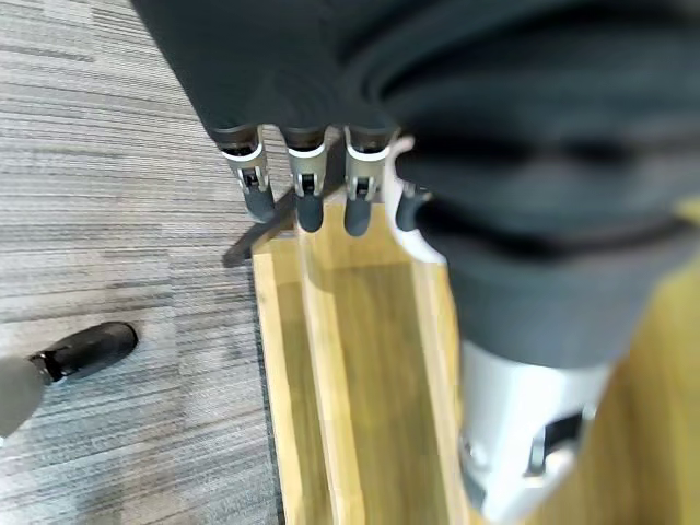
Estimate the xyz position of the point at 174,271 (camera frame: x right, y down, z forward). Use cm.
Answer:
(-29.1, -1.7, 54.1)

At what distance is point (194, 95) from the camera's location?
2.54 inches

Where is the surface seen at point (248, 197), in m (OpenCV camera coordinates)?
(-0.055, -0.043, 0.172)

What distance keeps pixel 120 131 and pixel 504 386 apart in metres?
0.66

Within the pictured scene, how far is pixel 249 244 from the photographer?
0.45 m

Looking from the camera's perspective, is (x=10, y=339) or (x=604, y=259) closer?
(x=604, y=259)

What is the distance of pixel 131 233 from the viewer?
0.52 metres

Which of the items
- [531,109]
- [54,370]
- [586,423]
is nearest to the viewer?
[531,109]

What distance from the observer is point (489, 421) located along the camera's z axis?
2.58 inches

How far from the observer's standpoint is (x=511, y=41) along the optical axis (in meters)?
0.04

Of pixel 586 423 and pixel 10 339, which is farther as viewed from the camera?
pixel 10 339

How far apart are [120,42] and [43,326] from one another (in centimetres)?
45.1

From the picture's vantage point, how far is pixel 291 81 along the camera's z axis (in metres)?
0.06

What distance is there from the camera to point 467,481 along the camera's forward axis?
0.237 feet

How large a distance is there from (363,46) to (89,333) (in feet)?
1.89

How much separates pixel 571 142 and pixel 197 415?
0.61 metres

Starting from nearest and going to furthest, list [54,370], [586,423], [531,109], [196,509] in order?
[531,109] < [586,423] < [54,370] < [196,509]

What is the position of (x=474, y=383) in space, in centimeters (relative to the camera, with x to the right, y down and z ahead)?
(2.2, 1.9, 6.5)

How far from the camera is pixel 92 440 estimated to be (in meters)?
0.48

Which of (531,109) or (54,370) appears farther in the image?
(54,370)

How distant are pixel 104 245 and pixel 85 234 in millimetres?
27

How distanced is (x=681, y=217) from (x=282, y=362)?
0.51 metres

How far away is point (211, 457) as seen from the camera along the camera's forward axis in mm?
541
